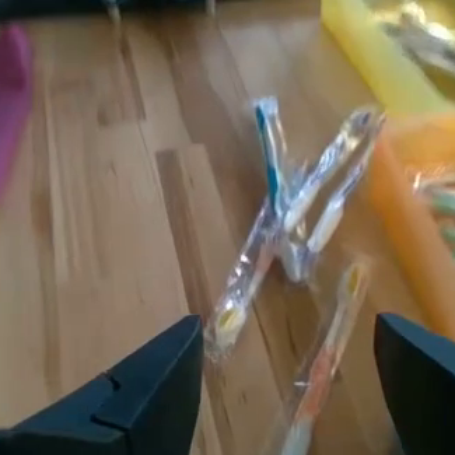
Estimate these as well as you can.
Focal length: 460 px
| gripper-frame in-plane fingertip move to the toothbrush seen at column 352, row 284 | 5.9 cm to the right / 8.1 cm down |
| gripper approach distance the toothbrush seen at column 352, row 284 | 20.1 cm |
